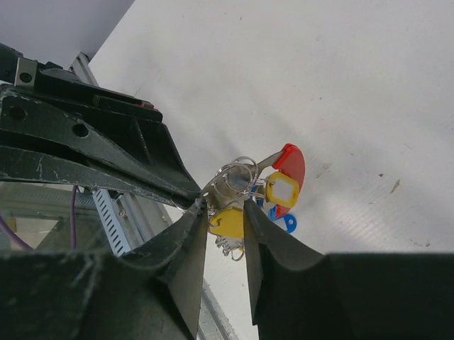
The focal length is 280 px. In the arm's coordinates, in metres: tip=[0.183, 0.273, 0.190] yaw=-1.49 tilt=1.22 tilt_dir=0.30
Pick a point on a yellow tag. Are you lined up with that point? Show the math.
Yellow tag: at (282, 188)
Going straight down, the gripper lands at: (311, 227)
Offset right in the image ≈ 0.010 m (measured in the arm's xy plane; from this camera angle, the point appears left of the landing spot)
Offset up in the image ≈ 0.020 m
Image right, in the arm's axes = (cos(yaw), sin(yaw)) = (cos(-1.49), sin(-1.49)) = (0.081, -0.997)
Image up, in the arm's axes = (-sin(yaw), cos(yaw)) = (0.997, 0.081)
Move = offset right * image right + offset up * image up = 0.010 * (0.081, -0.997) + 0.020 * (0.997, 0.081) = (0.021, -0.008) m
Target = tip + move = (0.183, 0.273) + (0.021, -0.008) = (0.204, 0.265) m
Length of the move = sqrt(0.021^2 + (-0.008)^2) = 0.022 m
Lined up (within 0.02 m)? 0.022 >= 0.02, so no
